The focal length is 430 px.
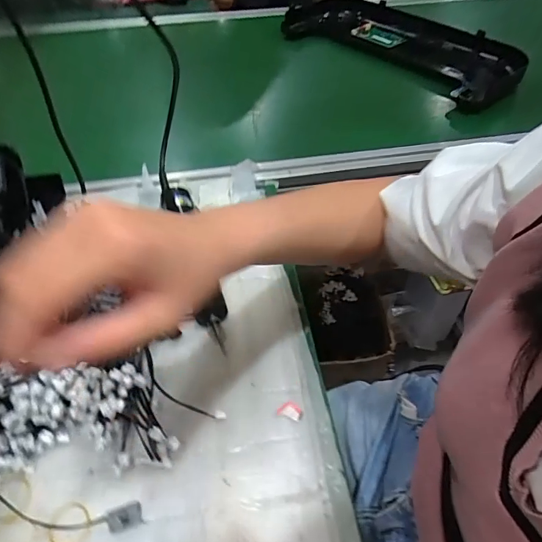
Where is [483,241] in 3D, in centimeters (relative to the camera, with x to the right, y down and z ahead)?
(14.6, -2.0, 29.2)

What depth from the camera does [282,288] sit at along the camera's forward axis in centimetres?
45.2

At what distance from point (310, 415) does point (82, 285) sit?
0.824 feet

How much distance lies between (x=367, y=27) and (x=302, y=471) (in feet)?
2.888

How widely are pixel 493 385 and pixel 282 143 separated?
0.839m

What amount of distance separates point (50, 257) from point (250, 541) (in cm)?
25.1

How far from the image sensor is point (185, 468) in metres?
0.352

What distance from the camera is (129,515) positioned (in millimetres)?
327

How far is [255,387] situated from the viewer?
397mm

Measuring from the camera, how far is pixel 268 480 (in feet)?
1.123

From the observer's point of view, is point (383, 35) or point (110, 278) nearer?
point (110, 278)

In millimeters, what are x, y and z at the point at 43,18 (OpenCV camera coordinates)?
(-586, -651, 1113)

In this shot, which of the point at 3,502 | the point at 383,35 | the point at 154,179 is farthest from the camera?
the point at 383,35

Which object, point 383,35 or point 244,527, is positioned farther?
point 383,35

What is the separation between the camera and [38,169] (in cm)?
143.7

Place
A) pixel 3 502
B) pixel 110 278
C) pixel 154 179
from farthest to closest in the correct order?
pixel 154 179, pixel 3 502, pixel 110 278

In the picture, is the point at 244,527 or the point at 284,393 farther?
the point at 284,393

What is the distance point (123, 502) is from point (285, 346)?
18.8 cm

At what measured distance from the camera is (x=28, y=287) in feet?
0.630

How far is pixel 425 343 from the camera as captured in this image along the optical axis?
4.029ft

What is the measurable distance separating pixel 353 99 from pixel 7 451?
2.832ft

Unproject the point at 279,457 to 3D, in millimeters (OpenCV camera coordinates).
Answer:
(7, 153, 355)

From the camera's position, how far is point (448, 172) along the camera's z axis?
13.13 inches
